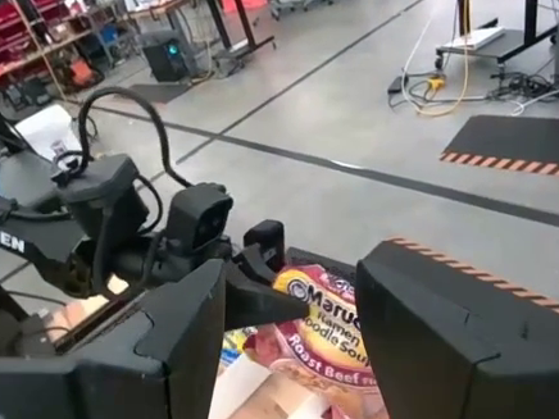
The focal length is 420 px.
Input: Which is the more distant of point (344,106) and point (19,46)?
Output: Point (19,46), I'd say.
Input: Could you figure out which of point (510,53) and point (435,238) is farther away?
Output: That's point (510,53).
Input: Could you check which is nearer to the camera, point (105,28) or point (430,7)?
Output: Point (430,7) sits closer.
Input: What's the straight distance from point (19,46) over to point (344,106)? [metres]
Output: Best guess: 4.80 metres.
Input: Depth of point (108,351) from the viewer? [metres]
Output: Roughly 0.06 metres.
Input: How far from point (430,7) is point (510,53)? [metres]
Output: About 1.86 metres apart.
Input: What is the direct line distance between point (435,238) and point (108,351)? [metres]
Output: About 1.91 metres apart.
